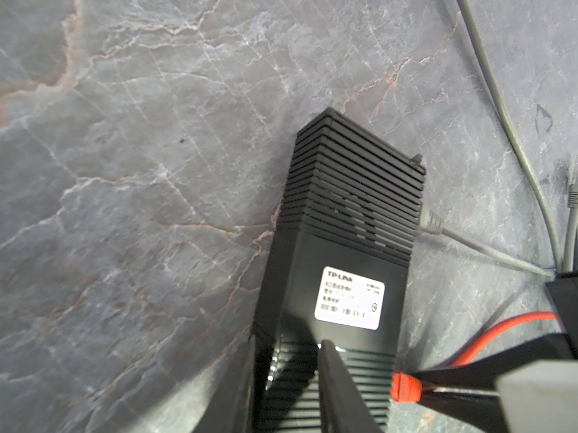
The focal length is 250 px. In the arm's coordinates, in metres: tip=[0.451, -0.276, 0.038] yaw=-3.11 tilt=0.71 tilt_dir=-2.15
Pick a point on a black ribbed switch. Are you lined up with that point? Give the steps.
Black ribbed switch: at (344, 213)
Where the gripper would land, going straight down: (280, 359)
Error right in the picture ≈ 0.028 m
Error up in the picture ≈ 0.053 m
Picture right, in the arm's axes = (cos(yaw), sin(yaw)) = (cos(-3.11), sin(-3.11)) = (-1.000, -0.032)
Picture up, in the arm's axes = (-sin(yaw), cos(yaw)) = (0.032, -1.000)
Move = error right · picture right + error up · picture up = 0.028 · (-1.000, -0.032) + 0.053 · (0.032, -1.000) = (-0.026, -0.054) m
Goal = tip + move = (0.451, -0.276) + (-0.026, -0.054) = (0.425, -0.330) m
Length of the move = √((-0.026)² + (-0.054)²) = 0.060 m
Lined up (within 0.02 m)? 0.060 ≥ 0.02, so no
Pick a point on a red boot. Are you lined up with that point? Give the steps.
Red boot: at (407, 387)
Where the gripper would land, going straight down: (280, 359)
Error right in the picture ≈ 0.083 m
Error up in the picture ≈ -0.033 m
Picture right, in the arm's axes = (cos(yaw), sin(yaw)) = (cos(-3.11), sin(-3.11)) = (-1.000, -0.032)
Picture up, in the arm's axes = (-sin(yaw), cos(yaw)) = (0.032, -1.000)
Move = error right · picture right + error up · picture up = 0.083 · (-1.000, -0.032) + (-0.033) · (0.032, -1.000) = (-0.084, 0.030) m
Goal = tip + move = (0.451, -0.276) + (-0.084, 0.030) = (0.367, -0.246) m
Length of the move = √((-0.084)² + 0.030²) = 0.089 m
Lined up (within 0.02 m)? 0.089 ≥ 0.02, so no
